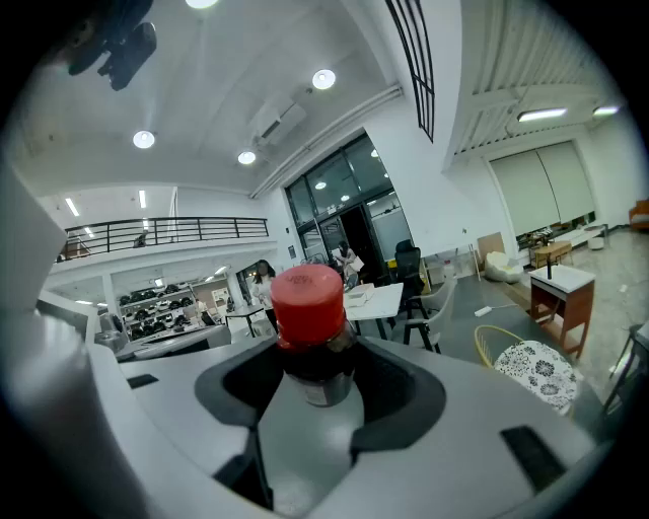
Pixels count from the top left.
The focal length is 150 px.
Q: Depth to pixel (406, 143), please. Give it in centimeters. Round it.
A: About 292 cm
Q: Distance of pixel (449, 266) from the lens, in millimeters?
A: About 2501 mm
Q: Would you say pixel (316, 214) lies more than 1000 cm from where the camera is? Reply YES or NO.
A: NO
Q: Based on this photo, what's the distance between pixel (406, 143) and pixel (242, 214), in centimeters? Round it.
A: About 558 cm
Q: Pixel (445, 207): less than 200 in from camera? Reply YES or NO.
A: YES
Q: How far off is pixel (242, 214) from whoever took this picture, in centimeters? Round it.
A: About 516 cm
